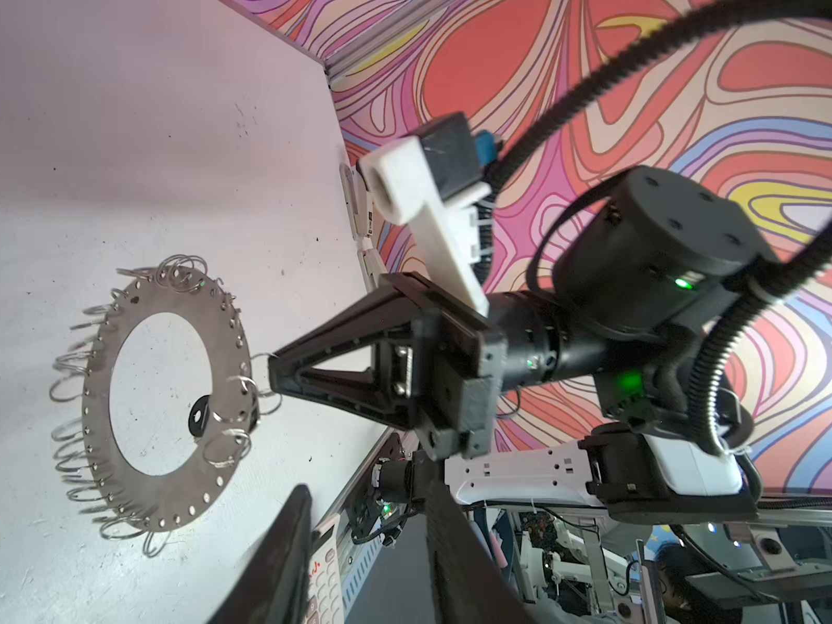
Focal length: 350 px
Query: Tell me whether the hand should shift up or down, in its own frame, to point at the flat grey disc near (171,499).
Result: down
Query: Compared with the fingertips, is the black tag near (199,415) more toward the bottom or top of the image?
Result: top
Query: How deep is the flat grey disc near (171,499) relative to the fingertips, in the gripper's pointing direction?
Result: approximately 15.2 centimeters
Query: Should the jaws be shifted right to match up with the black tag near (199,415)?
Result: no
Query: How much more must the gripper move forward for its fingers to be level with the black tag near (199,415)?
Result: approximately 21.5 centimeters
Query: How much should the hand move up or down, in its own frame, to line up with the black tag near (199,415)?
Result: 17.1 centimeters down
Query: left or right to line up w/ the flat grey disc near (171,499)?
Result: left
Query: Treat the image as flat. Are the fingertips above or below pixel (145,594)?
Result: above
